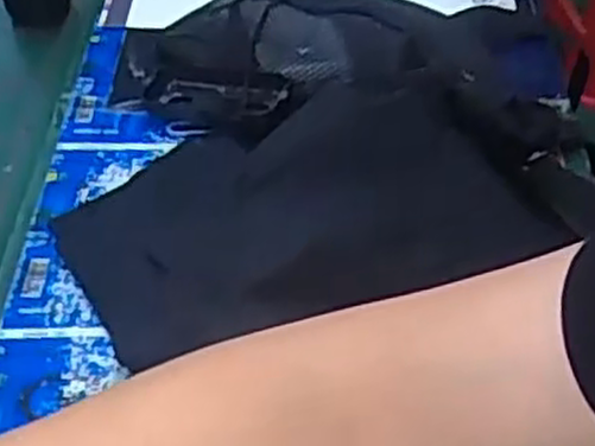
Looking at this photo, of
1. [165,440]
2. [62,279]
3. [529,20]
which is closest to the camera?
[165,440]

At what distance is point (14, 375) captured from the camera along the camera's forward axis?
1.769ft

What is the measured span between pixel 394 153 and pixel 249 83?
17.9 centimetres

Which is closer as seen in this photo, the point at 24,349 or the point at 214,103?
the point at 24,349

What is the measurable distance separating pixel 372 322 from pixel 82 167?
0.383 meters

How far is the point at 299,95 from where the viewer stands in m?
0.671

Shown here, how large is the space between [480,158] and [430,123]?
0.037 metres

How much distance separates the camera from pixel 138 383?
338 millimetres

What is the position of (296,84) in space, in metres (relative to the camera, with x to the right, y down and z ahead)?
(-0.001, -0.102, 0.680)

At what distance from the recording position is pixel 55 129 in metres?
0.699

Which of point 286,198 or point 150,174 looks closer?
point 286,198

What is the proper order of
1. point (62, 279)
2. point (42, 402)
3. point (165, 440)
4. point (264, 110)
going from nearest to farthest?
point (165, 440), point (42, 402), point (62, 279), point (264, 110)

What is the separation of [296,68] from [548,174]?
19.9 cm

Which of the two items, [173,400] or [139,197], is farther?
[139,197]

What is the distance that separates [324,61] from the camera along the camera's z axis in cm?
67.8

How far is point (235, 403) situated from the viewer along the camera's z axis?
0.319 metres

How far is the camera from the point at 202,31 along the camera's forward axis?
74.7 cm

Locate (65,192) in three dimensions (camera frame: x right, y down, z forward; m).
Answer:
(-0.164, -0.022, 0.653)

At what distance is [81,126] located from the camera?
27.59 inches

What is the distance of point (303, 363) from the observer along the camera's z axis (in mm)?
324

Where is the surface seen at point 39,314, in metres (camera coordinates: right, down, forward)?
(-0.160, 0.057, 0.572)

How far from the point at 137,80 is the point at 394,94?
0.810 feet

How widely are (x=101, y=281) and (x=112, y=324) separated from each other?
3.2 cm
